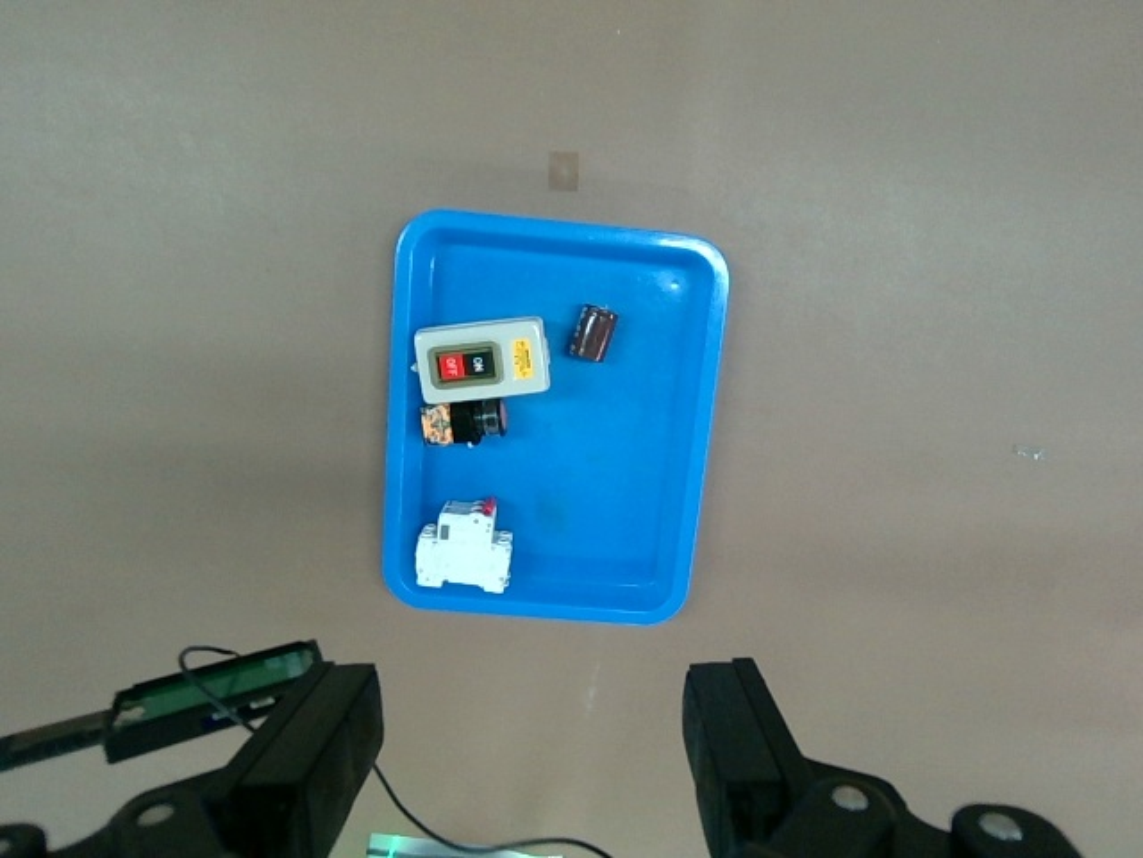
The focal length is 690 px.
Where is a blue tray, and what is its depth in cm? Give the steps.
Pixel: (593, 474)
Edge pixels: (531, 616), (566, 222)
Size in pixels = √((566 - 531)² + (616 - 222)²) = 396 px
Real size ≈ 32.9 cm
Depth = focal length × real size / size in pixels = 690 × 32.9 / 396 = 57.3 cm
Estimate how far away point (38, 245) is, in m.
0.552
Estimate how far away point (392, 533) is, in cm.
58.0
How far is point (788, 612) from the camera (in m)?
0.641
